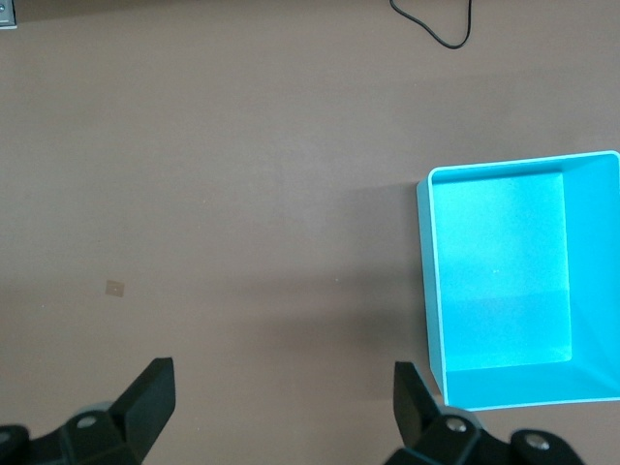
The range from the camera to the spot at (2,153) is fifty-nine centimetres.
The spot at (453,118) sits fifty-six centimetres from the camera.
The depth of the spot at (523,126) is fifty-six centimetres.
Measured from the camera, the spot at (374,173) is fifty-seven centimetres away.
